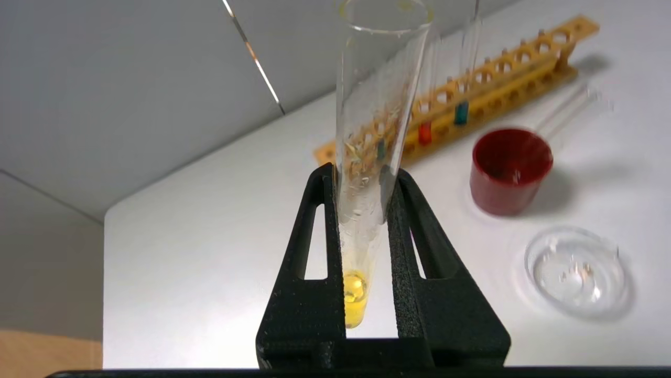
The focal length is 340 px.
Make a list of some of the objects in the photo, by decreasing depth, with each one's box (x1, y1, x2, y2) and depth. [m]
1. wooden test tube rack: [314, 16, 599, 166]; 0.447 m
2. red cup: [470, 128, 553, 216]; 0.434 m
3. clear glass petri dish: [525, 226, 626, 318]; 0.378 m

